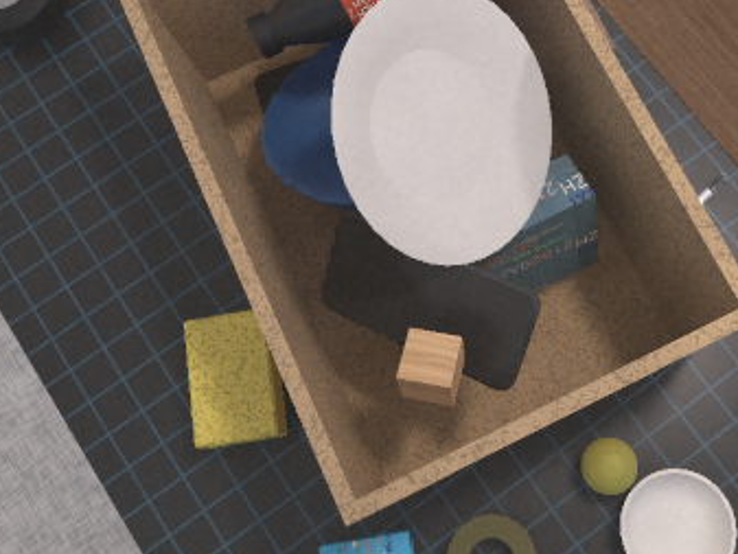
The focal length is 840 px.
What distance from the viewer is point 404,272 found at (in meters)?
0.53

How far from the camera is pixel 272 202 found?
2.241 ft

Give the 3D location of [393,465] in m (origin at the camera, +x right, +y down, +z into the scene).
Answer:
(0.018, 0.139, 0.628)

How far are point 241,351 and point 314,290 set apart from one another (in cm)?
7.7

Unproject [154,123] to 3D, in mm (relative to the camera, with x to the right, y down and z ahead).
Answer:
(-176, -127, 713)

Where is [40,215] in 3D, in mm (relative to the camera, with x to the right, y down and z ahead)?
(-262, -50, 709)

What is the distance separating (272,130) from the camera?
2.100ft

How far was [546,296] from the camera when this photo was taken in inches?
25.16

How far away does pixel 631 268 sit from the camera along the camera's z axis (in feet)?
2.08

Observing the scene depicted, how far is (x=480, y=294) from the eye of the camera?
0.51 meters

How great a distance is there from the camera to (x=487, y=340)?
0.51 metres

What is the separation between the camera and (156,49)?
21.08 inches

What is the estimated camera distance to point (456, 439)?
0.63 metres
